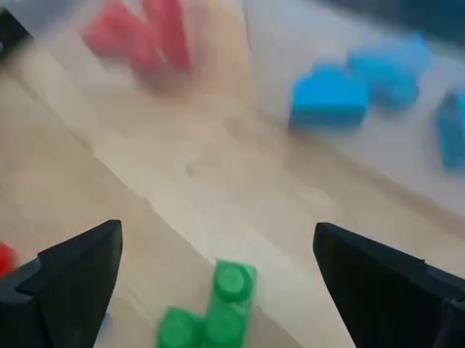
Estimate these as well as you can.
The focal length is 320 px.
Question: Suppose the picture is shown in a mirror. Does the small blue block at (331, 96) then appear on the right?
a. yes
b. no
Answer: b. no

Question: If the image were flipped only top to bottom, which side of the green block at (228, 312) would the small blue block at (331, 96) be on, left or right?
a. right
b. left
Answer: a. right

